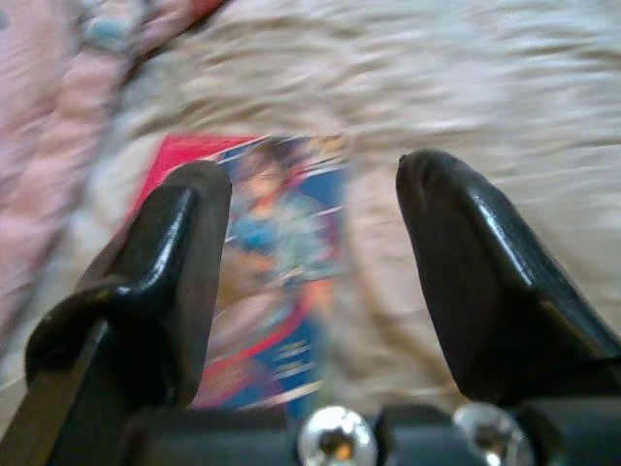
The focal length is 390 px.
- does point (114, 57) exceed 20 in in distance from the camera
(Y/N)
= N
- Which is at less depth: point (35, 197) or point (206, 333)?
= point (206, 333)
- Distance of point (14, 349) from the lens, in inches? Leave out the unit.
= 8.7
